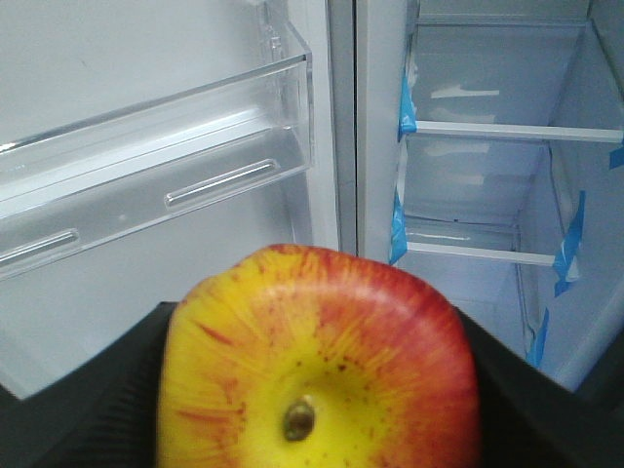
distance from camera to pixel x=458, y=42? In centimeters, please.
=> I'd say 91.9 cm.
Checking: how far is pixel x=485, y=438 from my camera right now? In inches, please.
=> 3.4 in or so.
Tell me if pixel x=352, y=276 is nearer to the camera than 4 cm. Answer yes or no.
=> no
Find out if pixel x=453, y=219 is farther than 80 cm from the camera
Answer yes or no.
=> yes
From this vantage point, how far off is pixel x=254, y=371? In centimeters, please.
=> The camera is 8.2 cm from pixel x=254, y=371.
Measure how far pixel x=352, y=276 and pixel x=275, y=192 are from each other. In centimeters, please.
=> Best guess: 37.5 cm.
